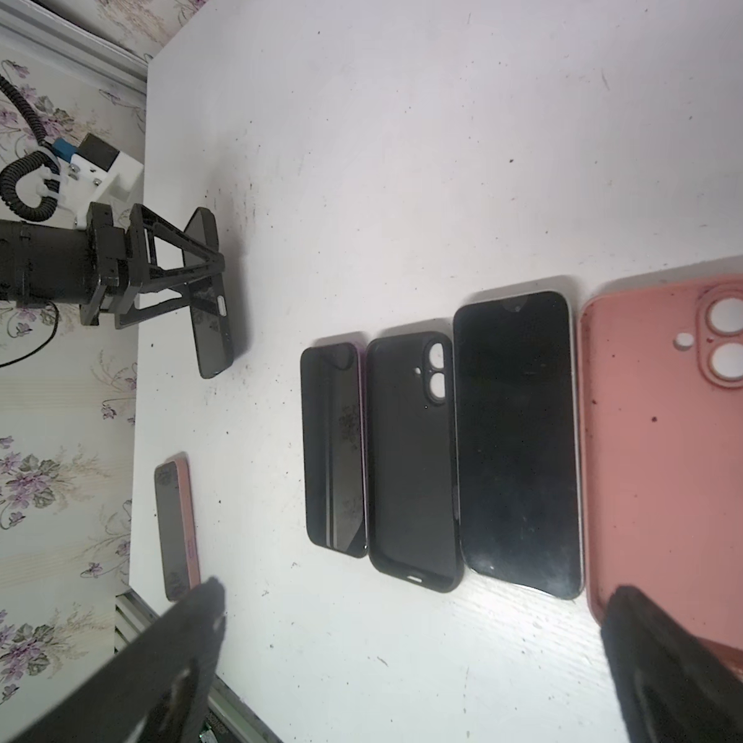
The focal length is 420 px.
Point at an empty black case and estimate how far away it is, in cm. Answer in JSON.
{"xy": [412, 450], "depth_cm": 27.5}
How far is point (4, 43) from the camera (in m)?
0.530
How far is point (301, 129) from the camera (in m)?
0.368
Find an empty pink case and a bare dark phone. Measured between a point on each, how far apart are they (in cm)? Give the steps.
Empty pink case: at (682, 450), depth ≈ 18.4 cm
Bare dark phone: at (332, 444), depth ≈ 31.8 cm
Gap in the image plane ≈ 18.0 cm
Depth gap = 31.8 - 18.4 = 13.4 cm
Straight-line distance = √(gap in the image plane² + depth gap²) = √(18.0² + 13.4²) = 22.4 cm
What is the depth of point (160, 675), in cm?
7.2
